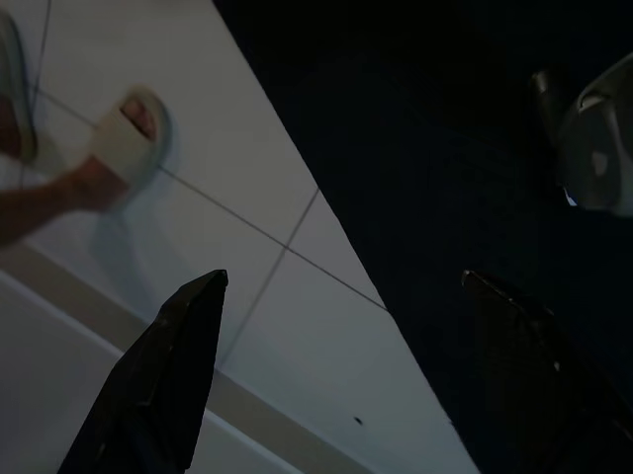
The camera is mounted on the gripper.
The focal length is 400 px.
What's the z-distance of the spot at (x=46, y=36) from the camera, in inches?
25.2 inches.
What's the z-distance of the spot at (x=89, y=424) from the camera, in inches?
2.5 inches.
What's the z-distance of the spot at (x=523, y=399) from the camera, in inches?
3.2 inches.
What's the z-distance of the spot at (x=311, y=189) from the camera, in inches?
23.4 inches.
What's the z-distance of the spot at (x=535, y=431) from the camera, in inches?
3.0 inches.
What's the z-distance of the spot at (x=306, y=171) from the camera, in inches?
23.1 inches.
